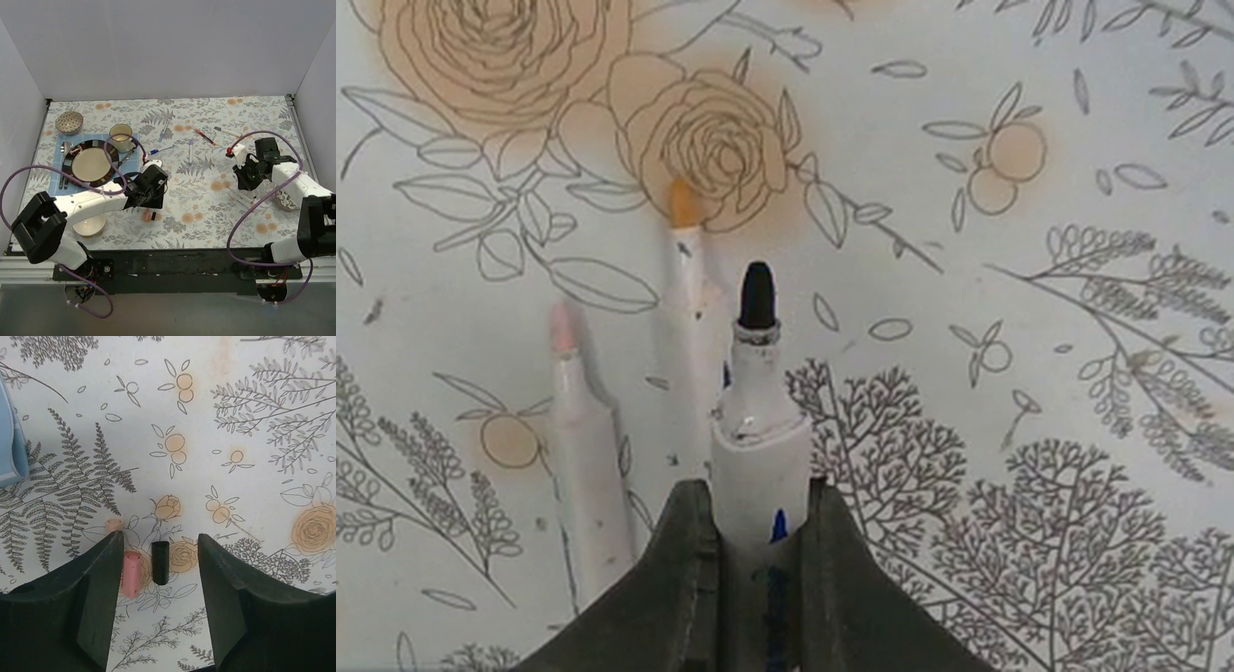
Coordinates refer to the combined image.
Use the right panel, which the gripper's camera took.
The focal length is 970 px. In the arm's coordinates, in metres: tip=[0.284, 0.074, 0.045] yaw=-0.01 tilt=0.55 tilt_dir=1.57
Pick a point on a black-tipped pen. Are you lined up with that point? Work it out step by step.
Black-tipped pen: pixel (756, 432)
Spot straight below the gripper: (767, 505)
Offset right in the picture ≈ -0.001 m
Offset up in the picture ≈ 0.021 m
Picture right, in the arm's axes = (cos(yaw), sin(yaw)) = (cos(-0.01), sin(-0.01)) = (1.000, -0.010)
Picture up, in the arm's axes = (-sin(yaw), cos(yaw)) = (0.010, 1.000)
Move = offset right · picture right + offset up · picture up = -0.001 · (1.000, -0.010) + 0.021 · (0.010, 1.000) = (-0.001, 0.021) m
Goal = tip + move = (0.284, 0.074) + (-0.001, 0.021) = (0.283, 0.095) m
Length of the move = √((-0.001)² + 0.021²) = 0.021 m
Lined up (within 0.02 m)? 0.021 ≥ 0.02, so no
